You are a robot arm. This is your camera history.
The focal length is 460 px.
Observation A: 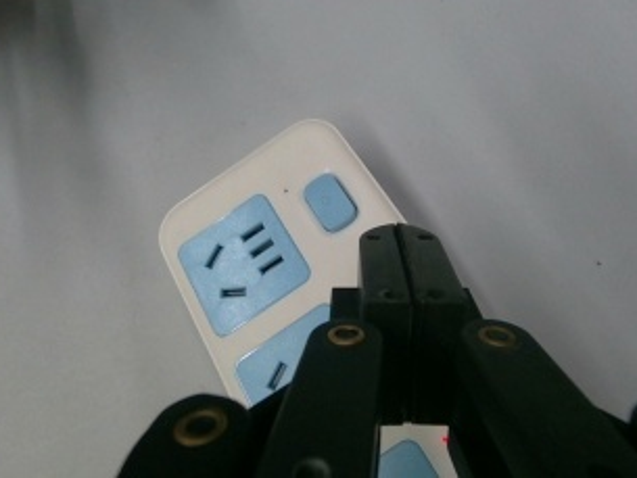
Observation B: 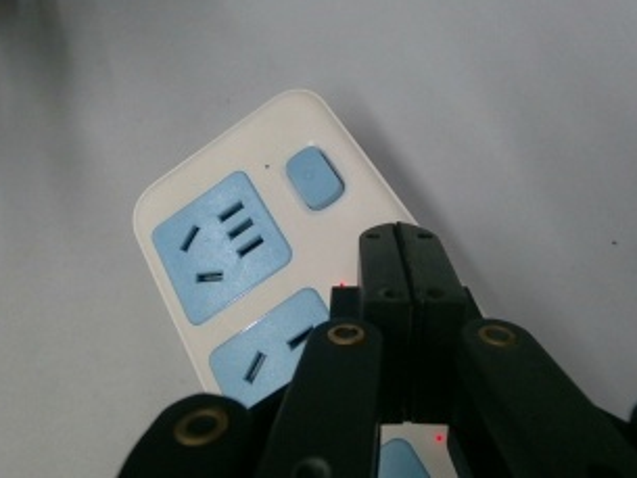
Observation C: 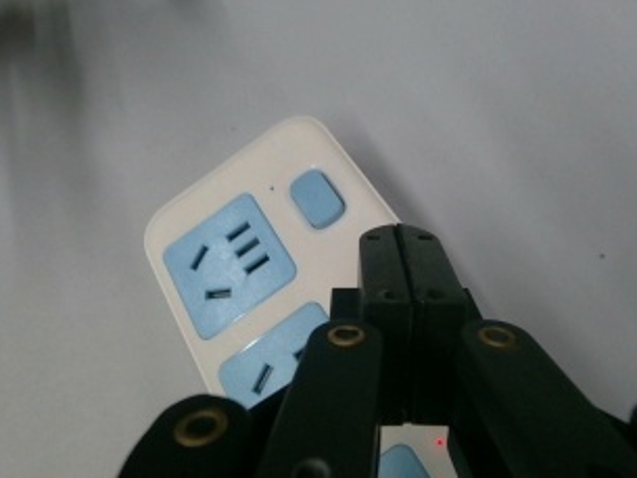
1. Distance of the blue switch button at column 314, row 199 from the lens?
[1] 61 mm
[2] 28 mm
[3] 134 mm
3
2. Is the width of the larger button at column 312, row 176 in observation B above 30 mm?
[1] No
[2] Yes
1
